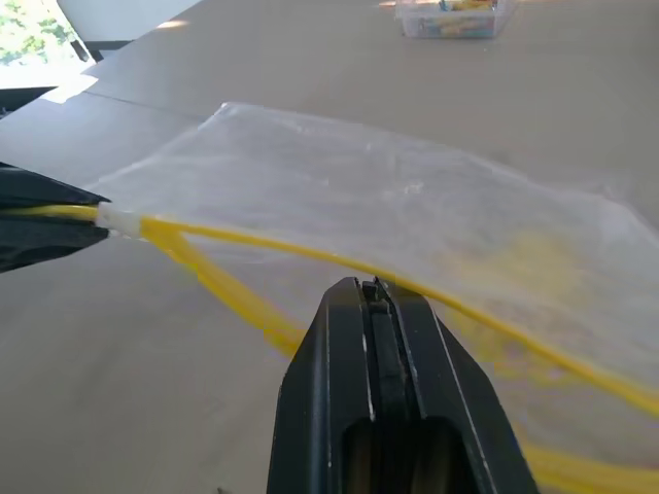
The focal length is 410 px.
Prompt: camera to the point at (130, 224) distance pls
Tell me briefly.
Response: Maybe 125 mm.

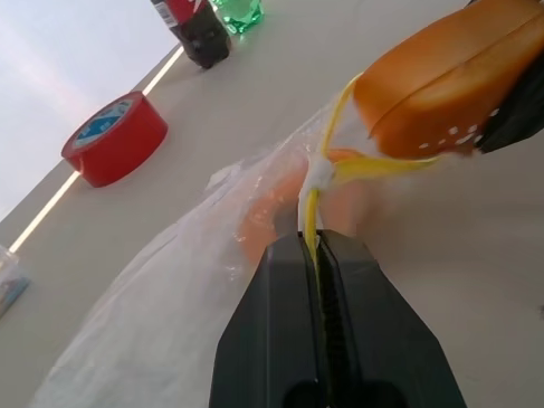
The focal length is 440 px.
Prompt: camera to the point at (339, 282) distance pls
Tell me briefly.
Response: Maybe 75 mm.

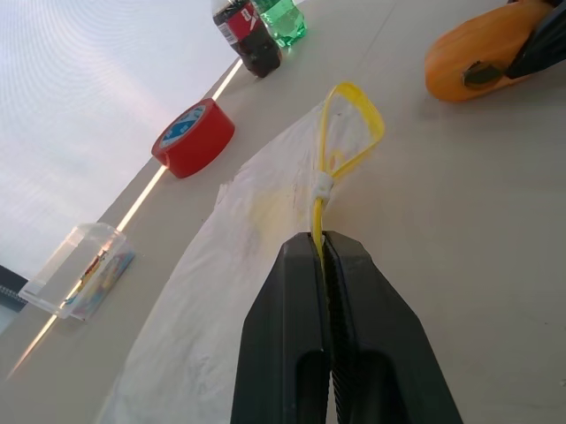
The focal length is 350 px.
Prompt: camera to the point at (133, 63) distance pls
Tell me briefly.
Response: Maybe 776 mm.

